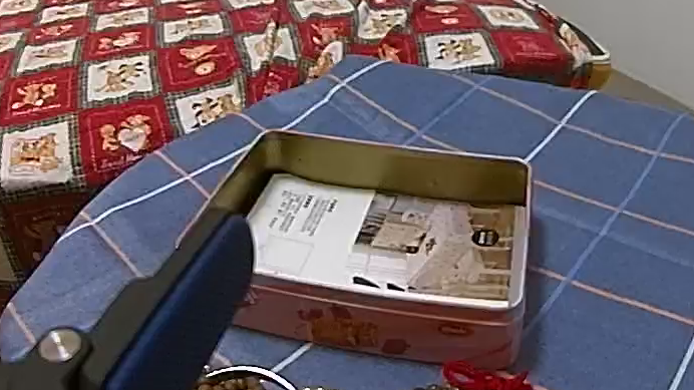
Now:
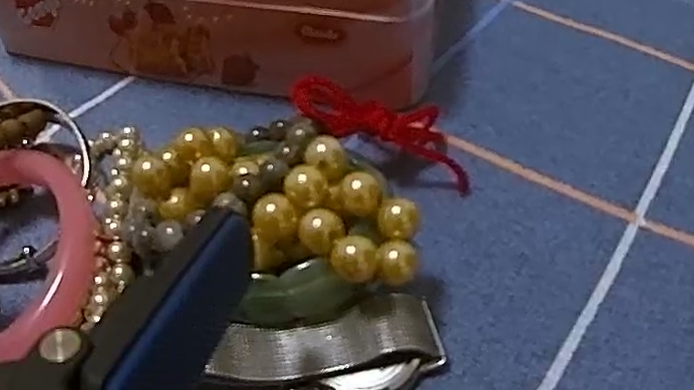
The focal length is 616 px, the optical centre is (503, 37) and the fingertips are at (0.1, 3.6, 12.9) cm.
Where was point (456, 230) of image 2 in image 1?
out of view
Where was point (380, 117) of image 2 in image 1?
[498, 383]
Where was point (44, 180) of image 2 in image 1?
out of view
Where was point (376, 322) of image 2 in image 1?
out of view
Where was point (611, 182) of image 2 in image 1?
out of view
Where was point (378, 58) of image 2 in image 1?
[491, 343]
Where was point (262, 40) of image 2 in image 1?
[413, 332]
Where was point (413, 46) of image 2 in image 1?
[513, 335]
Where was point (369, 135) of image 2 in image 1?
out of view
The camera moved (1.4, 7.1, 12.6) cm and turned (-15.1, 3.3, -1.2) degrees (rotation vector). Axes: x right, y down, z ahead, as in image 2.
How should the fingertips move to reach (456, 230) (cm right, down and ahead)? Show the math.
In image 1: out of view, so can't triangulate
Depth by eye ≈ 17.6 cm
Right of the camera ≈ -1.4 cm
Down from the camera ≈ 5.7 cm
Offset = (right, down, depth) - fingertips = (-1.4, 5.7, 17.6) - (0.1, 3.6, 12.9) = (-1.5, 2.1, 4.7) cm
Would the fingertips close on that exact spot? no
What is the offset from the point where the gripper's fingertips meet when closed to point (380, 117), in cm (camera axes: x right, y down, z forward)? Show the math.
In image 1: (498, 383)
Lens distortion: noticeable, but triangulation still works here
With the camera's turn undone = (498, 383) rotated by (15.1, -3.3, 1.2) degrees = (460, 193)
Disparity in x = 460 - 380 = 80 px
Pixels from centre = 460 - 503 = -43 px
Depth = (focal length * move right - pixels from centre * move ahead) / disparity = (616 * 1.4 - (-43) * 12.6) / 80 = (862.4 - (-541.8)) / 80 = 1404.2 / 80 = 17.6 cm
Right of the camera = (x - centre x) * depth / focal length = (380 - 503) * 17.6 / 616 = -3.5 cm
Down from the camera = (y - centre y) * depth / focal length = (117 - 37) * 17.6 / 616 = 2.3 cm
Offset = (right, down, depth) - fingertips = (-3.5, 2.3, 17.6) - (0.1, 3.6, 12.9) = (-3.6, -1.3, 4.7) cm
Would the fingertips close on that exact spot? no
